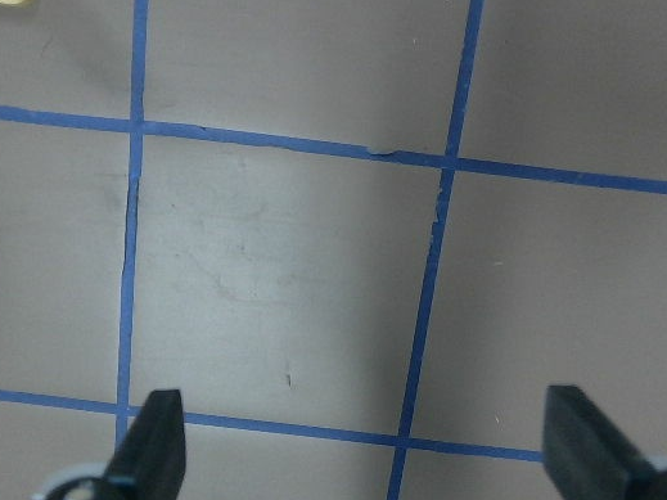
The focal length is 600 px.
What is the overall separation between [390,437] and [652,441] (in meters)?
0.223

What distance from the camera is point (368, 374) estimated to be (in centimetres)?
49.9

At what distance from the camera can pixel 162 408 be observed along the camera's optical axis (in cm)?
13.0

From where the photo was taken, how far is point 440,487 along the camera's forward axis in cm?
52.4

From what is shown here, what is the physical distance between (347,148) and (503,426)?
0.268 m

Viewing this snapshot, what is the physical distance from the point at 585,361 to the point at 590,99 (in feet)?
0.688

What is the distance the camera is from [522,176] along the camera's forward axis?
0.463m

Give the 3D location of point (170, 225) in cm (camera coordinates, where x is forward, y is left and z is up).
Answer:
(46.9, 12.8, 1.9)

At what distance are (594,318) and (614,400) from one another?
3.02 inches

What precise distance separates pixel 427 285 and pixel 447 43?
18.4cm

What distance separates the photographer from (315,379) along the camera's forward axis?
500mm

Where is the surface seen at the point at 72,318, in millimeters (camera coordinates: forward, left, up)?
(486, 213, -56)

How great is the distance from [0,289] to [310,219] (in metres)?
0.258

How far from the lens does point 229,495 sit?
52.4 cm

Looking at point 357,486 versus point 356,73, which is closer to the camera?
point 356,73

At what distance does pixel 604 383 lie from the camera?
50.3cm

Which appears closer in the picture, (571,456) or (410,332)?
(571,456)

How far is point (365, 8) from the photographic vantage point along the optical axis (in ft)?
1.427

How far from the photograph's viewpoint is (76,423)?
0.507m

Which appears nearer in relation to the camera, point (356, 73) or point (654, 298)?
point (356, 73)

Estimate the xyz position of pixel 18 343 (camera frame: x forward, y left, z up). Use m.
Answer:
(0.490, 0.260, -0.078)

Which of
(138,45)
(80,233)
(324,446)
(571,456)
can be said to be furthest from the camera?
(324,446)

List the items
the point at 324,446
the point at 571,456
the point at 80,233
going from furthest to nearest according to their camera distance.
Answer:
the point at 324,446 → the point at 80,233 → the point at 571,456
